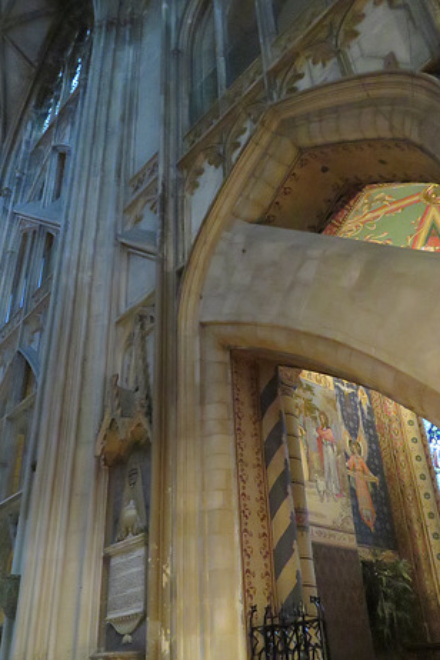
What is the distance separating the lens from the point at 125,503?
5.96 metres

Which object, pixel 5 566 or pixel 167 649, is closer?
pixel 167 649

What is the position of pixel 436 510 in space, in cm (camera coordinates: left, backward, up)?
(-385, -1082, -322)

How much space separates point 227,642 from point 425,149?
4216 millimetres

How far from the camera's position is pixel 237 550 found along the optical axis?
16.6ft

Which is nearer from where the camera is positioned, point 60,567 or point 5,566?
point 60,567

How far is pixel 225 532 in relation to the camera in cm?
507

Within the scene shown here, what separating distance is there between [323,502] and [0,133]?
12356mm

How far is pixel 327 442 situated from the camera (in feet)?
30.4

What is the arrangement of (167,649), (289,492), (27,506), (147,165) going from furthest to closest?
(147,165) → (27,506) → (289,492) → (167,649)

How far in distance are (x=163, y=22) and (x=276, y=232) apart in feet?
17.3

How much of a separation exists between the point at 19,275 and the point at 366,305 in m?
8.84

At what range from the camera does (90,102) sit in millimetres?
9827

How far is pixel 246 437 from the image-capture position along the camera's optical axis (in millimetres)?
5835

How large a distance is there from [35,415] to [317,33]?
5.41m

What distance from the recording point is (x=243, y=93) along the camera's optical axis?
6969 mm

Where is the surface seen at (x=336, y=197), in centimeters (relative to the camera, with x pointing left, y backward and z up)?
(-126, -666, 143)

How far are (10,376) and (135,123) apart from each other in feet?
15.1

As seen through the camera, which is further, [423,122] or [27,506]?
[27,506]

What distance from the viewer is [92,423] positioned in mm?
6867

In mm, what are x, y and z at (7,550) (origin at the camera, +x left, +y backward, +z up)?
(2751, -7792, -2862)

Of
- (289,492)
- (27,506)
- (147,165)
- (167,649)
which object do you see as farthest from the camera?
(147,165)

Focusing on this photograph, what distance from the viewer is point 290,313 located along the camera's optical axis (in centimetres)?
525
